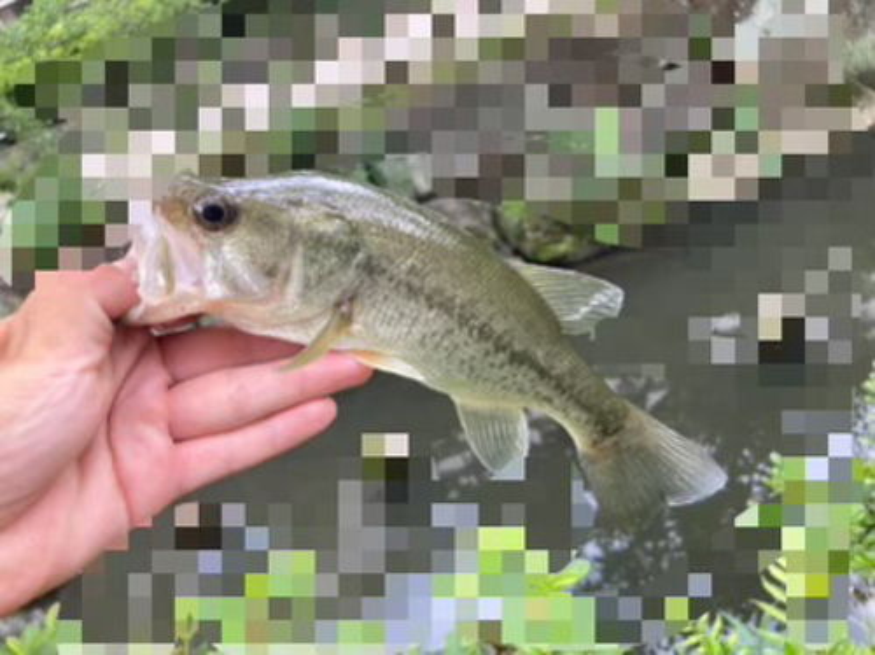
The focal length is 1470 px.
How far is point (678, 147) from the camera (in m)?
0.769
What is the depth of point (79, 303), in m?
0.548
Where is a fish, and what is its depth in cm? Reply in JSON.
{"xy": [412, 317], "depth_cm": 54.2}
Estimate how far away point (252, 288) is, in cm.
52.1
